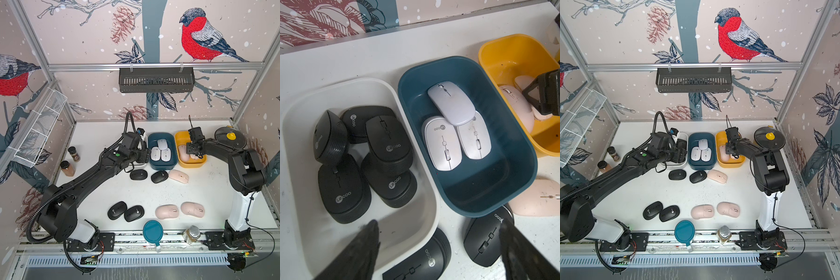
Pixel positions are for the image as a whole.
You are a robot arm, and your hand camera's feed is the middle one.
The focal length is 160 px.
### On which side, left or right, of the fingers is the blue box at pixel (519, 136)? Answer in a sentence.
For the blue box at pixel (519, 136), it's right.

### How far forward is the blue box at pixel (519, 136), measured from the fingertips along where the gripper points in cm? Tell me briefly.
17 centimetres from the fingertips.

